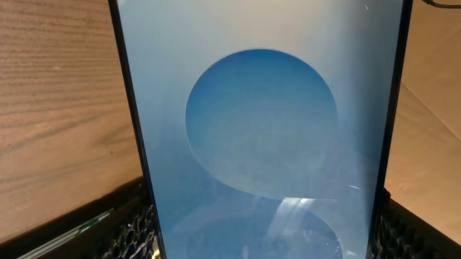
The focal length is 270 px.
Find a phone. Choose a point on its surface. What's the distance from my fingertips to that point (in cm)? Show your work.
Where the fingertips would meet: at (263, 210), depth ≈ 9.5 cm
Phone: at (261, 46), depth ≈ 7.3 cm
Ahead = object depth - fingertip depth = 7.3 - 9.5 = -2.2 cm
Right of the fingertips ≈ 0.0 cm
Down from the fingertips ≈ -5.2 cm
Straight-line distance = √(ahead² + right² + down²) = √((-2.2)² + 0.0² + (-5.2)²) = 5.6 cm
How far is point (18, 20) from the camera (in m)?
0.12
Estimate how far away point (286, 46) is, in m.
0.07
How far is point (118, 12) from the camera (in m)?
0.07
